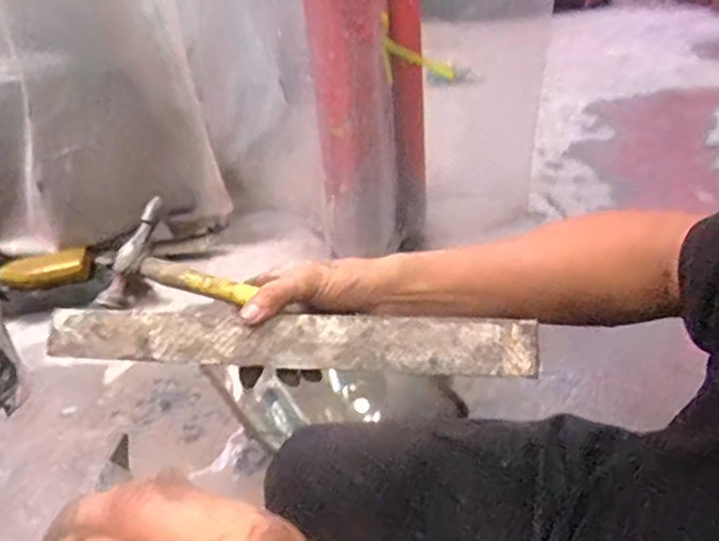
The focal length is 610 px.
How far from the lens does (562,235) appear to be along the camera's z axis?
46.4cm

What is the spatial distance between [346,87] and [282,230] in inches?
19.21

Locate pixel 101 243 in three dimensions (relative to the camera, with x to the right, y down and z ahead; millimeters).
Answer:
(-661, -69, 1573)

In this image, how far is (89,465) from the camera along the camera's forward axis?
1065 millimetres

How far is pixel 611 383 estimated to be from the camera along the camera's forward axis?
1.11 m

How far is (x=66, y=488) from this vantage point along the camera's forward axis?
1.02 m

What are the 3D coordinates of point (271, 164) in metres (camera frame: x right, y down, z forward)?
(-0.268, -0.323, 1.875)

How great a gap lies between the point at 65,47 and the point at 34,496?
982mm

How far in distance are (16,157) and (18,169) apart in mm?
31

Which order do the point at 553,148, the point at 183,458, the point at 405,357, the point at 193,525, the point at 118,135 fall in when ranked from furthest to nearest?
the point at 553,148 → the point at 118,135 → the point at 183,458 → the point at 405,357 → the point at 193,525

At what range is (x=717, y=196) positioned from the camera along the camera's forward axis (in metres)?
1.84

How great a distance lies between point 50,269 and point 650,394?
4.410ft

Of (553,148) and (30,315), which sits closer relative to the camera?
(30,315)

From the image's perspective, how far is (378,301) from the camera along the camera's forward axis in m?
0.49

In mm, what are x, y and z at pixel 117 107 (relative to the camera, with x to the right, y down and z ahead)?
(-596, -402, 1511)

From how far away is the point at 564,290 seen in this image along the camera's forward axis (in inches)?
18.53

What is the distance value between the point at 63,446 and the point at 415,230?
928 millimetres

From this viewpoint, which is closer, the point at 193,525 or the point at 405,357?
the point at 193,525

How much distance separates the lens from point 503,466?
606 millimetres

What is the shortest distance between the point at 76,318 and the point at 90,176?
1149mm

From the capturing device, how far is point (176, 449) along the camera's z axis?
3.545 ft

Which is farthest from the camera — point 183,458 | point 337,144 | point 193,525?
point 337,144

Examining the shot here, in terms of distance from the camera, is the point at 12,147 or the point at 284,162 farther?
the point at 284,162
